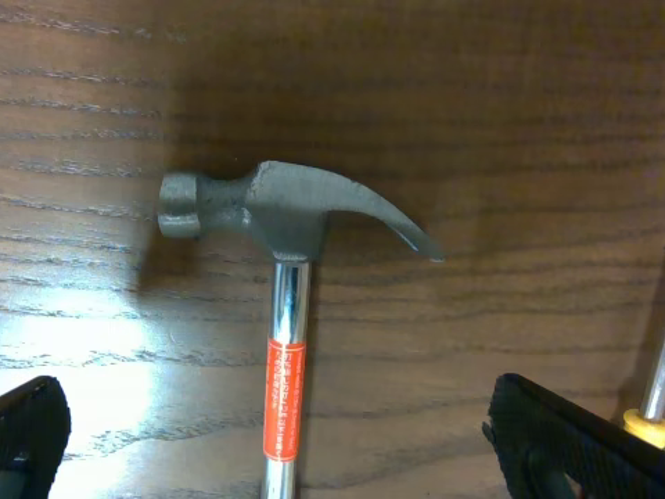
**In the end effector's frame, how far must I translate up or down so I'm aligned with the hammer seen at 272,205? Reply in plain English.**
For the arm to point straight at the hammer seen at 272,205, its up/down shift in the end effector's frame is 1.5 inches up.

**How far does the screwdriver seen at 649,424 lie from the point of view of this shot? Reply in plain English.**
It's 4.9 inches away.

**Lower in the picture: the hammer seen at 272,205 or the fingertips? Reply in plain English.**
The fingertips are lower in the picture.

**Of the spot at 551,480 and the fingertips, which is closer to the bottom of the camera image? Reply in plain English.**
The spot at 551,480 is closer to the bottom edge than the fingertips.

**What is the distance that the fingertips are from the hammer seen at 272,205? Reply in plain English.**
My estimate: 1.8 inches.

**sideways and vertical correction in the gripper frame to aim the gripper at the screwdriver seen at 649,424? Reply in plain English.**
You'd move 4.1 inches to the right and 1.0 inches down.

